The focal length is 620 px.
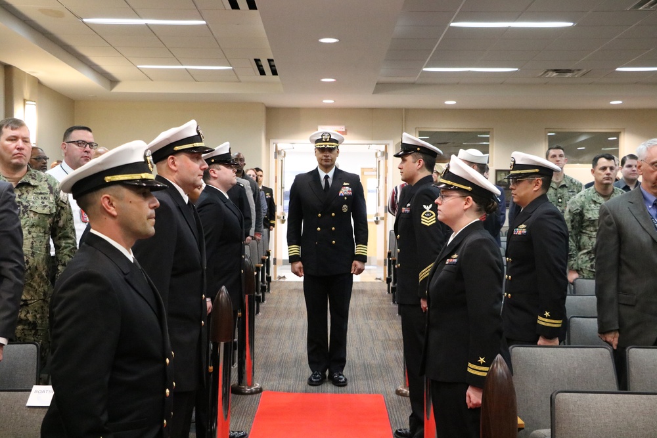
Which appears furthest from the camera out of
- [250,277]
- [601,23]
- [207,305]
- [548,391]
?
[601,23]

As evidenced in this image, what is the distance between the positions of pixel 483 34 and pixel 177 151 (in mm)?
6009

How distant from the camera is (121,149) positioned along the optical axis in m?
1.66

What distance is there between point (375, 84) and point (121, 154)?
8.71 m

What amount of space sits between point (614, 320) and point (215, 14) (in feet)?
17.8

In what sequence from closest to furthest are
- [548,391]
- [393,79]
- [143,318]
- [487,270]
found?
[143,318]
[487,270]
[548,391]
[393,79]

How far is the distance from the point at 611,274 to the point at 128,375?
241 centimetres

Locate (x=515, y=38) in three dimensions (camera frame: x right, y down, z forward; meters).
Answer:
(2.37, -2.29, 7.86)

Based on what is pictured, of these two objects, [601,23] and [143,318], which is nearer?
[143,318]

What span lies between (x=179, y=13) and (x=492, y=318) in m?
5.78

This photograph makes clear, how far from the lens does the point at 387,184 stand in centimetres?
1240

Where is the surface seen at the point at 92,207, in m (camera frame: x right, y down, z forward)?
(-0.64, -0.03, 1.68)

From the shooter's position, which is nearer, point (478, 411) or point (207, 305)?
point (478, 411)

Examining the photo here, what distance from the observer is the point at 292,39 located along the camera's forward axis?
7.23 m

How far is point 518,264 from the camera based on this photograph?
10.3 ft

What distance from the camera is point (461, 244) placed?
2.42m

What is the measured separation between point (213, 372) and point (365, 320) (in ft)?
13.7

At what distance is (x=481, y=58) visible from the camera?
898 centimetres

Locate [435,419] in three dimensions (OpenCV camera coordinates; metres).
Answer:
(0.43, 0.81, 2.51)

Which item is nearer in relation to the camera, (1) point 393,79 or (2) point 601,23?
(2) point 601,23

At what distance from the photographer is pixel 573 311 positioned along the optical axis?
4.05 meters

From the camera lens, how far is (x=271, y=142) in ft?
41.1

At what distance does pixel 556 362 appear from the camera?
2877 mm
